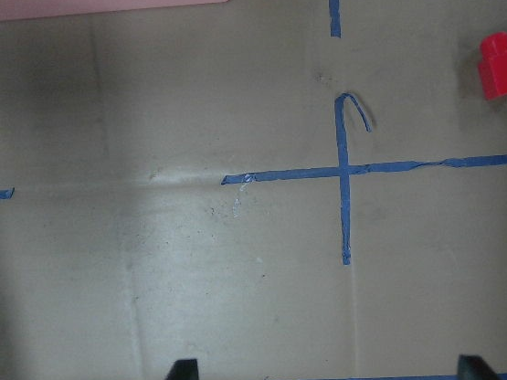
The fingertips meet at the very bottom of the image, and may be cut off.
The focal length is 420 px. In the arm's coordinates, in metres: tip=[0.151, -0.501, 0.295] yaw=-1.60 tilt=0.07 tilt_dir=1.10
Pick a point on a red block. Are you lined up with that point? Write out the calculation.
Red block: pixel (504, 76)
Spot straight below the gripper: (323, 243)
Error right in the picture ~ 0.170 m
Error up in the picture ~ 0.162 m
Picture right, in the arm's axes = (cos(yaw), sin(yaw)) = (cos(-1.60), sin(-1.60)) = (-0.029, -1.000)
Picture up, in the arm's axes = (-sin(yaw), cos(yaw)) = (1.000, -0.029)
Move = error right * picture right + error up * picture up = 0.170 * (-0.029, -1.000) + 0.162 * (1.000, -0.029) = (0.157, -0.175) m
Goal = tip + move = (0.151, -0.501) + (0.157, -0.175) = (0.308, -0.676) m
Length of the move = sqrt(0.157**2 + (-0.175)**2) = 0.235 m
Lined up (within 0.02 m)? 0.235 >= 0.02, so no
